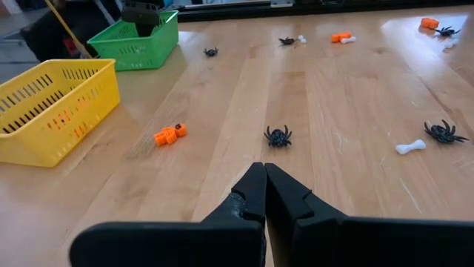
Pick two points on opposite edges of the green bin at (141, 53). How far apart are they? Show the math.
Real size ~ 14.7 cm
Edges: (97, 52), (177, 36)
Size in the image = sqrt((177 - 97)**2 + (52 - 36)**2) = 82 px
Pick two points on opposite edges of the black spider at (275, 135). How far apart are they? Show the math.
Real size ~ 2.4 cm
Edges: (266, 136), (290, 135)
Size in the image = sqrt((290 - 266)**2 + (136 - 135)**2) = 24 px
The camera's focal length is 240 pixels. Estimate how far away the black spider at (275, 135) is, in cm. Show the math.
Depth = focal length * real size / size in the image = 240 * 2.4 / 24 = 24.0 cm
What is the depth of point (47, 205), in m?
0.208
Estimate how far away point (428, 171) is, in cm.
19.1
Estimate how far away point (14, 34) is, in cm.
347.3
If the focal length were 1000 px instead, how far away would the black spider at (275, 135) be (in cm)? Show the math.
Depth = focal length * real size / size in the image = 1000 * 2.4 / 24 = 100.0 cm
